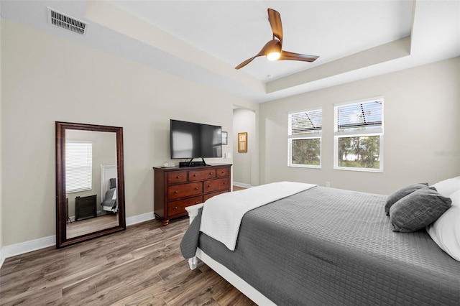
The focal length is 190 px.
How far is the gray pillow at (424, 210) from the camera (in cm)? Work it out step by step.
Edge pixels: (392, 230), (451, 199)
Physical size ≈ 41.1 cm
Size in pixels = √((451 - 392)² + (230 - 199)²) = 67 px
Distance from the camera = focal length · physical size / size in pixels = 190 · 41.1 / 67 = 116.6 cm
